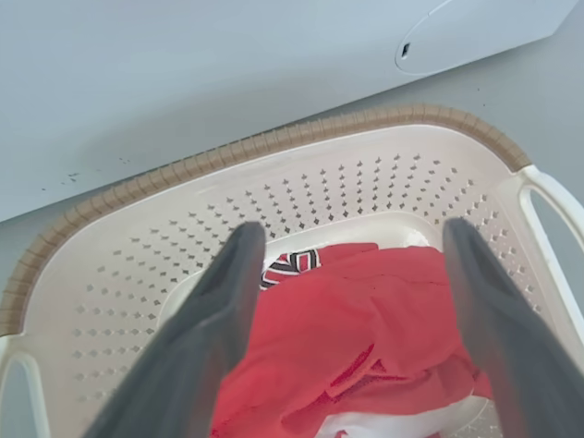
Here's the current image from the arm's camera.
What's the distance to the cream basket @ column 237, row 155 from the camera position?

I'd say 27.7 cm.

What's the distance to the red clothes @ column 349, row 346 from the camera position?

I'd say 26.7 cm.

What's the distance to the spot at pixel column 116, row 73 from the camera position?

I'd say 28.4 cm.

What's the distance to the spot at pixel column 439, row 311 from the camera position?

I'd say 27.1 cm.

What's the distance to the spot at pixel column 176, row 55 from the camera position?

I'd say 28.1 cm.

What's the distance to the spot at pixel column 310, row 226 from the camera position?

I'd say 38.6 cm.

